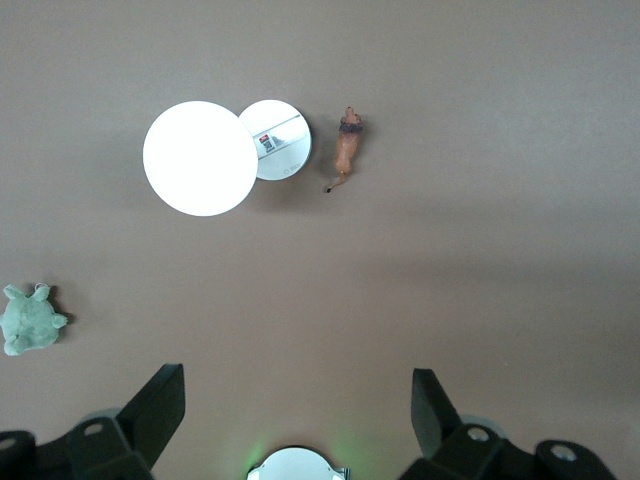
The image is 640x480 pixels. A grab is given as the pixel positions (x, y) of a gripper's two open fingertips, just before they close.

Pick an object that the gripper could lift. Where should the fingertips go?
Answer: [[331, 141], [364, 146]]

